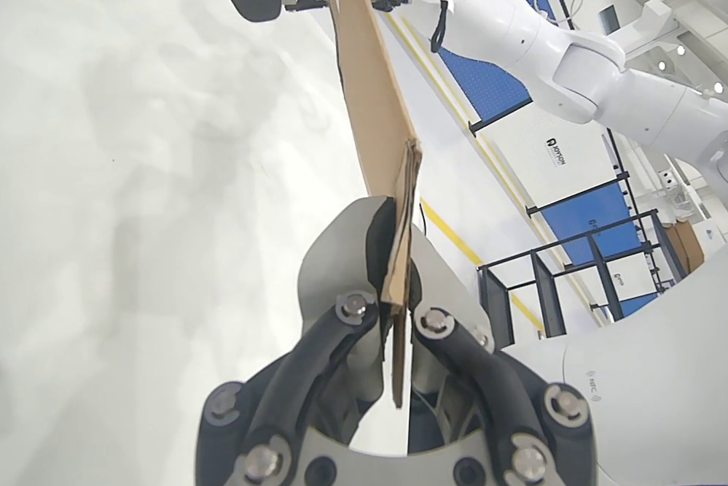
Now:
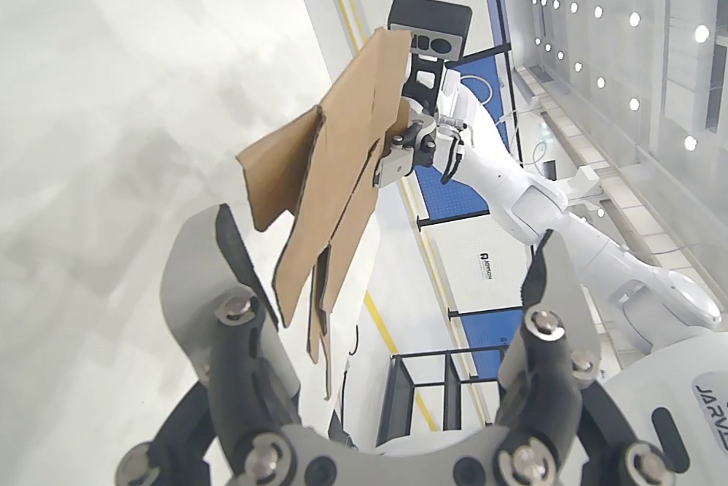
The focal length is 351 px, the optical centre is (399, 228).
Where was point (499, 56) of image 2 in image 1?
out of view
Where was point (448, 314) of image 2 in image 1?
[527, 212]
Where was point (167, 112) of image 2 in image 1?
[125, 124]
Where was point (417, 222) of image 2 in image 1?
[470, 128]
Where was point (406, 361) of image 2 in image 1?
[493, 269]
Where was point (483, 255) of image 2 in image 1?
[550, 141]
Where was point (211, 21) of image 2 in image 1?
[140, 3]
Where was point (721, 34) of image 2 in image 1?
out of view
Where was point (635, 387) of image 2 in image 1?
out of view
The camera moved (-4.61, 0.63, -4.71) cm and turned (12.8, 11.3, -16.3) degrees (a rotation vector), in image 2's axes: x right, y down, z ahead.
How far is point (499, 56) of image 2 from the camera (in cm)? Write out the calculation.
Match in image 1: out of view, so can't triangulate
Depth ≈ 276.4 cm
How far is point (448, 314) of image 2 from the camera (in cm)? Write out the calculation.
Match in image 1: (527, 212)
Lens distortion: small
With the camera's turn undone = (527, 212) rotated by (-12.8, -11.3, 16.3) degrees = (444, 315)
Shift in x = 444 - 448 = -4 px, too small to triangulate
Depth ≈ 404.9 cm
